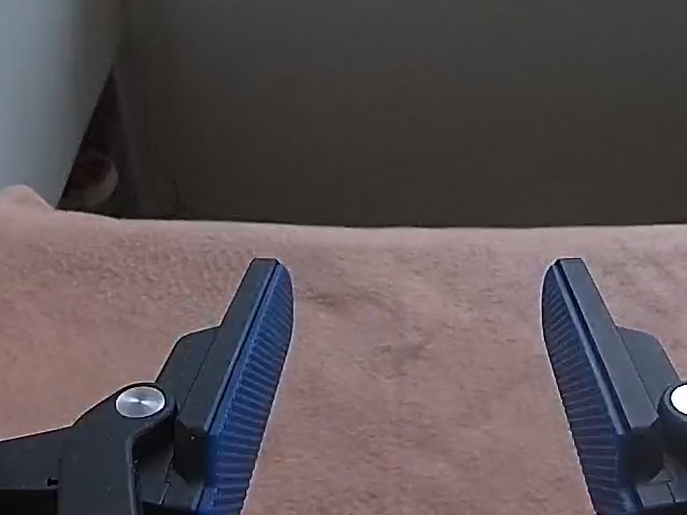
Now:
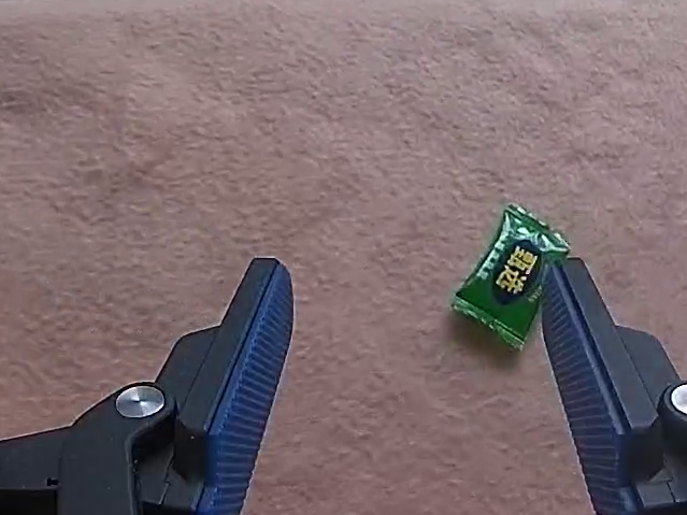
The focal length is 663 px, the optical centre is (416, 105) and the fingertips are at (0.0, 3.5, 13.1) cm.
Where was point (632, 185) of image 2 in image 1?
out of view
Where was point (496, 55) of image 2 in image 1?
[628, 280]
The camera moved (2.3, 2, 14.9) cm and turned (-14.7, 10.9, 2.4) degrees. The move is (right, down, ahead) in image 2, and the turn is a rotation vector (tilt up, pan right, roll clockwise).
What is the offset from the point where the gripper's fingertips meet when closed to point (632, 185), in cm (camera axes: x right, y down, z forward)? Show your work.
In image 1: out of view, so can't triangulate
Depth by eye ≈ 23.6 cm
Right of the camera ≈ 8.0 cm
Down from the camera ≈ 3.0 cm
From the fingertips = (right, down, depth) - fingertips = (8.0, 3.0, 23.6) - (0.0, 3.5, 13.1) = (8.0, -0.5, 10.5) cm
Would closing now pinch that exact spot? no
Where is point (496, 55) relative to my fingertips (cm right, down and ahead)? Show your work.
In image 1: (628, 280)
Lens distortion: too large to triangulate
Depth by eye ≈ 26.3 cm
Right of the camera = (x - centre x) × depth / focal length = (496 - 416) × 26.3 / 663 = 3.2 cm
Down from the camera = (y - centre y) × depth / focal length = (55 - 105) × 26.3 / 663 = -2.0 cm
From the fingertips = (right, down, depth) - fingertips = (3.2, -2.0, 26.3) - (0.0, 3.5, 13.1) = (3.2, -5.5, 13.2) cm
Would closing now pinch that exact spot? no
